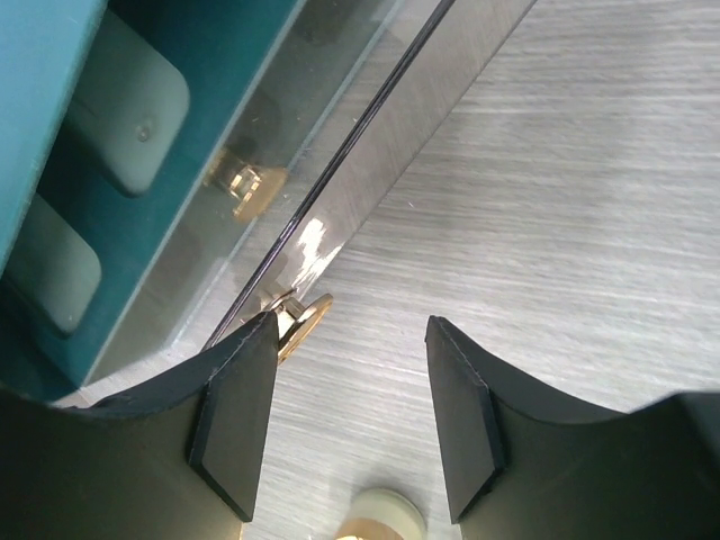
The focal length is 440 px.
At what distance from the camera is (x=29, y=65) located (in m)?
0.125

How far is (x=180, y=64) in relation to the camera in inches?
7.52

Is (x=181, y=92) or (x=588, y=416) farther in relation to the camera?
(x=181, y=92)

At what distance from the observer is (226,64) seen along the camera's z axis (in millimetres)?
184

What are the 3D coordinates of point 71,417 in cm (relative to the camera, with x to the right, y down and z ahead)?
(-2.9, 1.5, 4.3)

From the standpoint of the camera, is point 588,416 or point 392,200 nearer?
point 588,416

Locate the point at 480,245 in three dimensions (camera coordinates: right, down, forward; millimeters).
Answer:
(67, -13, 247)

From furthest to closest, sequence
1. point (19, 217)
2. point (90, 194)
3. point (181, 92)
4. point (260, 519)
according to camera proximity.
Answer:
point (260, 519), point (90, 194), point (181, 92), point (19, 217)

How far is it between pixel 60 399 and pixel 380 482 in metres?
0.206

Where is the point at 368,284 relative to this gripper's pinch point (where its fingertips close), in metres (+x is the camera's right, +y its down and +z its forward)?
(0.007, -0.009, 0.126)

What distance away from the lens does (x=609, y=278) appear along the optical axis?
22.7cm

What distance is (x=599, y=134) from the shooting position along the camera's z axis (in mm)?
215

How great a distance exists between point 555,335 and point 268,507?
0.839ft

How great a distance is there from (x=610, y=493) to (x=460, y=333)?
0.072m

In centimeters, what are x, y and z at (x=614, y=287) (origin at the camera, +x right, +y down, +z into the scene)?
(13.1, 0.9, 22.7)

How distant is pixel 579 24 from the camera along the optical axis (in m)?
0.209

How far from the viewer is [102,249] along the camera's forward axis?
233mm

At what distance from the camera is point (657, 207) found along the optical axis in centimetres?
21.3

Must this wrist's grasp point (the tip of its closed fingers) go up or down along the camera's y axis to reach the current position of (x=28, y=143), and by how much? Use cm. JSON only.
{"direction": "up", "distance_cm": 5.6}

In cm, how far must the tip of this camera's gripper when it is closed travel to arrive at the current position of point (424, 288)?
12.1

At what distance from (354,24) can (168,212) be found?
138 millimetres

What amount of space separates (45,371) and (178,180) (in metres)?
0.151

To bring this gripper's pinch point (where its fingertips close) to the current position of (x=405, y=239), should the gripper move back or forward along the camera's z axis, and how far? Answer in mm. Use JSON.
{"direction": "forward", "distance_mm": 112}

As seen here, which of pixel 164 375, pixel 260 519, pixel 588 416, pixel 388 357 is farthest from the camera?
pixel 260 519

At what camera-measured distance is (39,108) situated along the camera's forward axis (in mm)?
127

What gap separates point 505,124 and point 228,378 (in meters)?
0.200

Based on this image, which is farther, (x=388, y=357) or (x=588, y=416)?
(x=388, y=357)
